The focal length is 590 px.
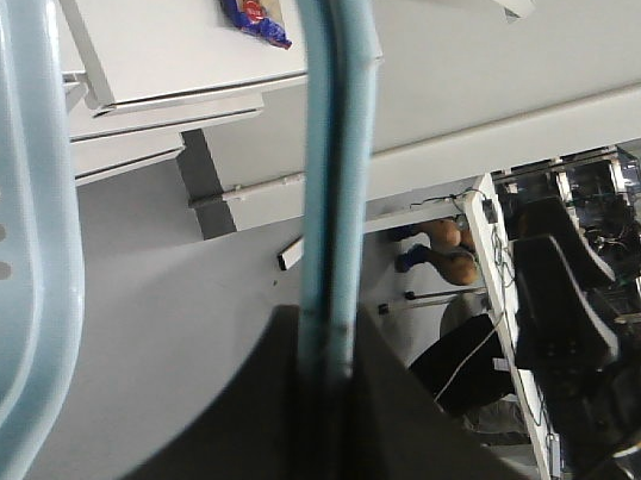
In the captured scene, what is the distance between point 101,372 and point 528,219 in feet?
3.589

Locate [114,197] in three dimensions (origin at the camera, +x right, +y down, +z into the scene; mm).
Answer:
(-475, -100, 1363)

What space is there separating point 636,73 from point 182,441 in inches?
51.07

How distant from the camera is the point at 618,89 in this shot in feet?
3.824

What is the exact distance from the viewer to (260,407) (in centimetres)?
7.9

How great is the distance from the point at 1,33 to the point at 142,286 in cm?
123.1

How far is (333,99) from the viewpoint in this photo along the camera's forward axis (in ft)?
0.267

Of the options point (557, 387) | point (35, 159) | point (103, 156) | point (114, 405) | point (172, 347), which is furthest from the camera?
point (172, 347)

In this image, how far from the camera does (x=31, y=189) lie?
234 mm

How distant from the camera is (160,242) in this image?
1.472 meters

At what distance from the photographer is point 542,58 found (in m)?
1.186

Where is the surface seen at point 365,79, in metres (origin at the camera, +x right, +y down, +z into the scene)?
(0.006, -0.023, 0.081)

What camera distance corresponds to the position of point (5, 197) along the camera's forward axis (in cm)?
23.3

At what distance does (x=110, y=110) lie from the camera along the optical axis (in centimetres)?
48.7

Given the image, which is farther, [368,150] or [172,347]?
[172,347]

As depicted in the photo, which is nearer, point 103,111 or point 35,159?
point 35,159

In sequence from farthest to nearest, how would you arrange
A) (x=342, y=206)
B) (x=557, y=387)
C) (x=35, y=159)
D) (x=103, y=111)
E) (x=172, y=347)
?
(x=172, y=347), (x=103, y=111), (x=557, y=387), (x=35, y=159), (x=342, y=206)

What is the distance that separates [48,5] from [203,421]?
7.93 inches

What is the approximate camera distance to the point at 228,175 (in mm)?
1530

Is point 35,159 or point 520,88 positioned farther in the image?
point 520,88

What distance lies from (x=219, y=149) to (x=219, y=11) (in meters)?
0.862

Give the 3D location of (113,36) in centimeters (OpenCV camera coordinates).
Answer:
(-17.7, -17.4, 49.4)

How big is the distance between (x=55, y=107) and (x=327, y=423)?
0.190 m
